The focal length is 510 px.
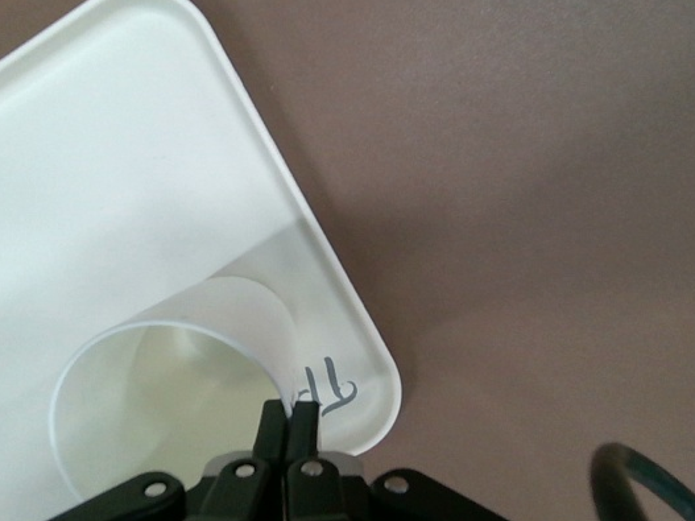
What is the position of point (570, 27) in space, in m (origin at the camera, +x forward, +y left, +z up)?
(0.198, -0.087, 0.091)

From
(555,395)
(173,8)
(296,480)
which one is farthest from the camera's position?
(555,395)

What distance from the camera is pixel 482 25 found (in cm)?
20.0

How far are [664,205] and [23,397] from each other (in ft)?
0.989

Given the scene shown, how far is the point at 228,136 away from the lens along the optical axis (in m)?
0.209

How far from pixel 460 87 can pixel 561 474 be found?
18.0 centimetres

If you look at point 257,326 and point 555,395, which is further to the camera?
point 555,395

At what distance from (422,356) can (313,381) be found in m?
0.051

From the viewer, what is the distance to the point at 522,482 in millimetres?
243

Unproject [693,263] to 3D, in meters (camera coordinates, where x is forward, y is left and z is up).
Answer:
(0.217, -0.143, -0.001)

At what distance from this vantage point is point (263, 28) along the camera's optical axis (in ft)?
0.667

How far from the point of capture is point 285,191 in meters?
0.214

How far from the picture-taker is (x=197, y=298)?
179mm

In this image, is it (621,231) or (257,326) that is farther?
(621,231)

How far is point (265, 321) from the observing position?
180 mm

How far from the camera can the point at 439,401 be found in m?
0.236

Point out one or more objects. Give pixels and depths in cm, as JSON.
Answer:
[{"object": "printed lettering", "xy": [329, 385], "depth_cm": 23.3}]

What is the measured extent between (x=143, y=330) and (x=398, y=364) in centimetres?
11.1
